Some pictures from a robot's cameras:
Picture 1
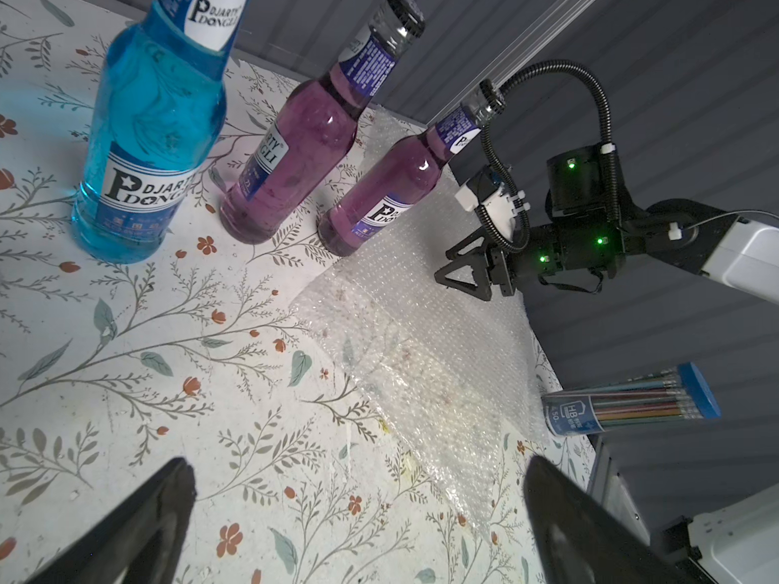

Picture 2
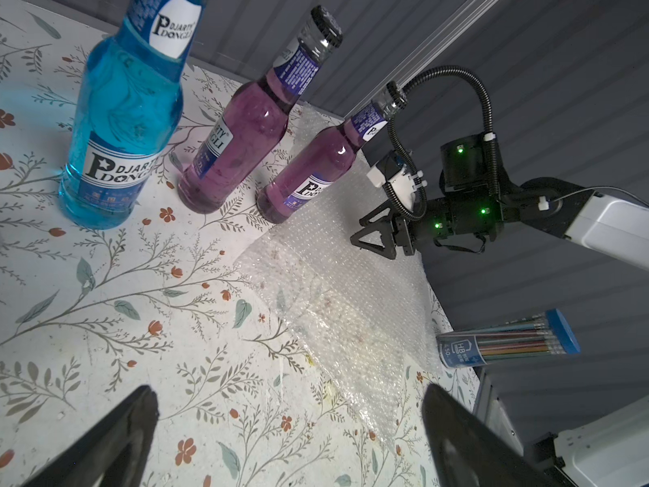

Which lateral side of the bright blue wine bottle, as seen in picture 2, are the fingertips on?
right
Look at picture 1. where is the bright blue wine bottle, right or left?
left
